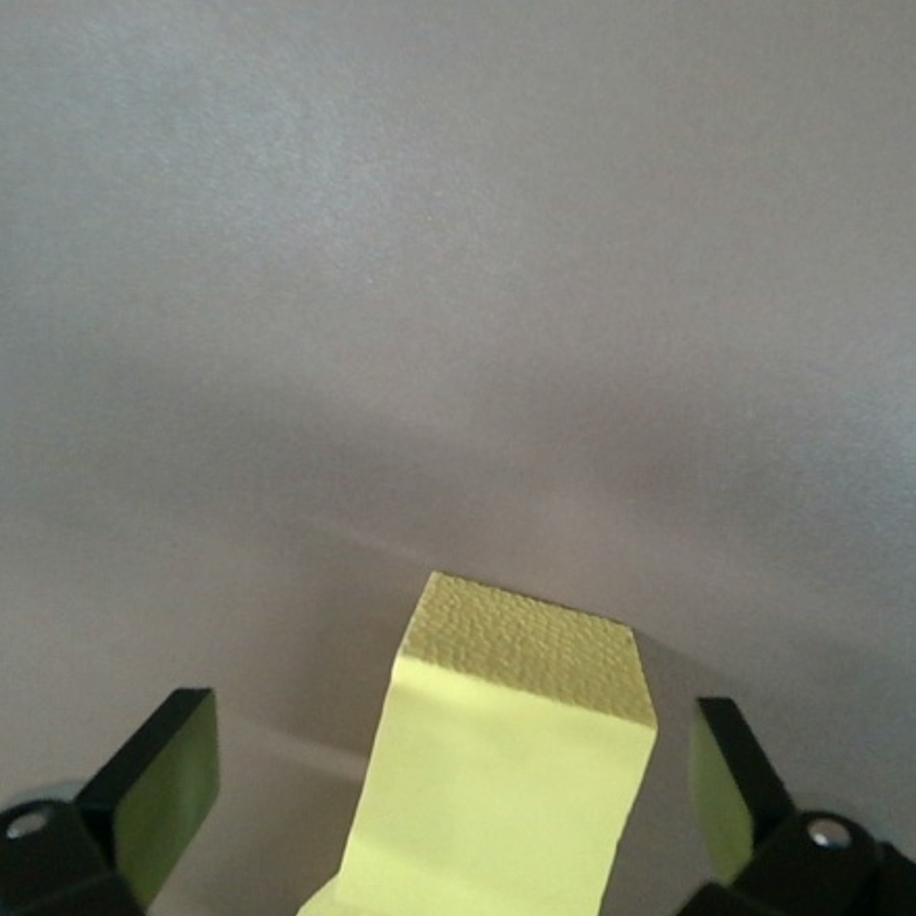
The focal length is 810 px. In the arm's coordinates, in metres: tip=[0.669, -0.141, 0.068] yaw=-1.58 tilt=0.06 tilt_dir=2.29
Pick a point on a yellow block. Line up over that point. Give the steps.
Yellow block: pixel (511, 771)
Going straight down, the gripper lands at: (461, 711)
Gap right in the picture ≈ 0.010 m
Gap up in the picture ≈ -0.014 m
Picture right, in the arm's axes = (cos(yaw), sin(yaw)) = (cos(-1.58), sin(-1.58)) = (-0.009, -1.000)
Picture up, in the arm's axes = (-sin(yaw), cos(yaw)) = (1.000, -0.009)
Move = gap right * picture right + gap up * picture up = 0.010 * (-0.009, -1.000) + (-0.014) * (1.000, -0.009) = (-0.014, -0.010) m
Target = tip + move = (0.669, -0.141) + (-0.014, -0.010) = (0.655, -0.151) m
Length of the move = sqrt((-0.014)^2 + (-0.010)^2) = 0.017 m
Already lined up (within 0.02 m)? 0.017 < 0.02, so yes
